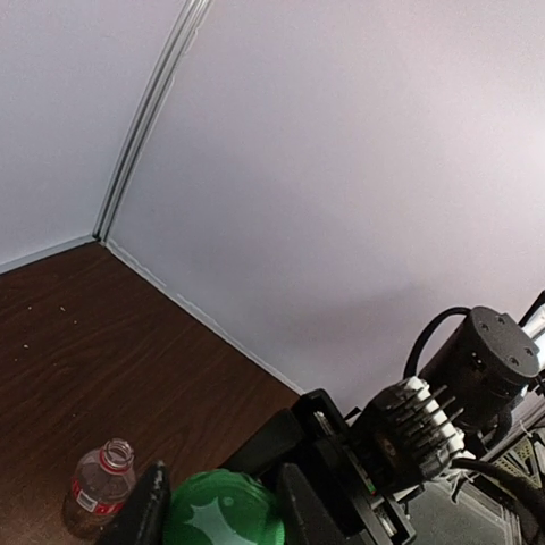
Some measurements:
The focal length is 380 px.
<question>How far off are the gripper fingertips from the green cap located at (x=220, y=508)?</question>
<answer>Distance is 1.4 cm.</answer>
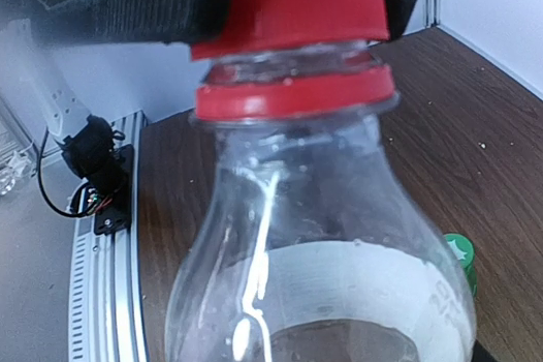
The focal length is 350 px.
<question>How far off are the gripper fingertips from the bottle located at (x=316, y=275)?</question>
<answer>Distance is 4.7 cm.</answer>
